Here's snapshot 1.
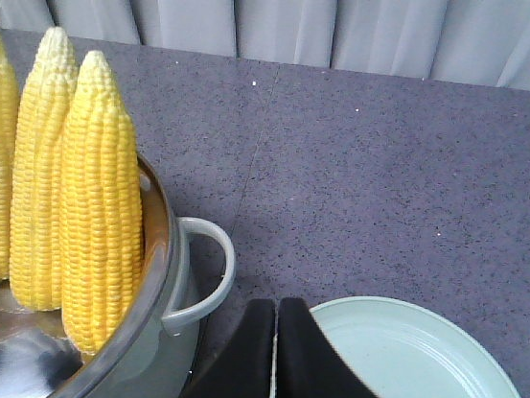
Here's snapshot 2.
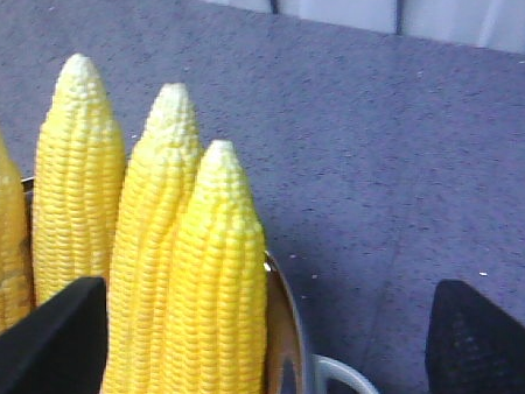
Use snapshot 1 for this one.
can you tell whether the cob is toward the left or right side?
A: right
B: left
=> B
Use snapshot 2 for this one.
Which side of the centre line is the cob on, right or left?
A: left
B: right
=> A
